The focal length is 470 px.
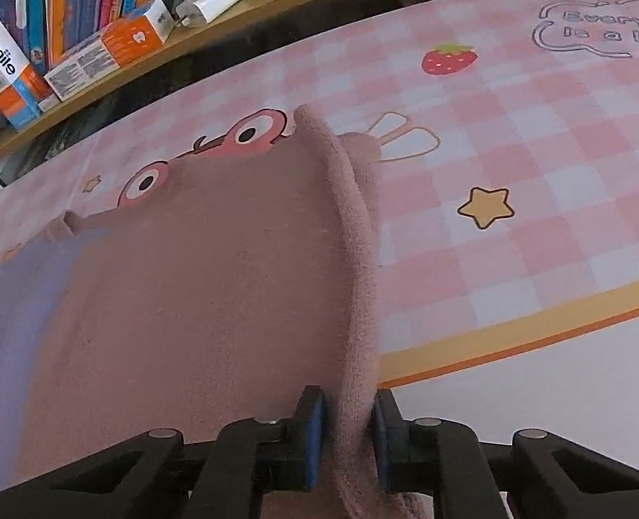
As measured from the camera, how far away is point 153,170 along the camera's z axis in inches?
13.35

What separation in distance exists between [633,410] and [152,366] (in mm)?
185

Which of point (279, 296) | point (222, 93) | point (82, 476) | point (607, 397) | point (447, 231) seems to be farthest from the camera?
point (222, 93)

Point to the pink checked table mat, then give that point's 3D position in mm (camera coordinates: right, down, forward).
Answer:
[585, 160], at (124, -48, 197)

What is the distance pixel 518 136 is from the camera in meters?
0.22

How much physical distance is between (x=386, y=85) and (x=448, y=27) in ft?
0.27

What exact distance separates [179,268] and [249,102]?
17.4cm

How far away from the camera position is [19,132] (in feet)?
1.55

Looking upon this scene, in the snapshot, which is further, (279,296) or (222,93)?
(222,93)

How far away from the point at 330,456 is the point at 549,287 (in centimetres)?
10.7

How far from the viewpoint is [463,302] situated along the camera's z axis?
0.18 meters

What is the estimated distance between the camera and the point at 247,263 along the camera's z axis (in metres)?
0.20

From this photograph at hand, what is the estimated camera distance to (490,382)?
0.514ft

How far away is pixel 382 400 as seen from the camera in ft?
0.39

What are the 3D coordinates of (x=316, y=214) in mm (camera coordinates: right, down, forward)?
(-1, -18, 195)

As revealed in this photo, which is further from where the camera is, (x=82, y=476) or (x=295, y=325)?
(x=295, y=325)

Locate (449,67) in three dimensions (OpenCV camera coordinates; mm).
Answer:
(80, -122, 279)

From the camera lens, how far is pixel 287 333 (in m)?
0.17
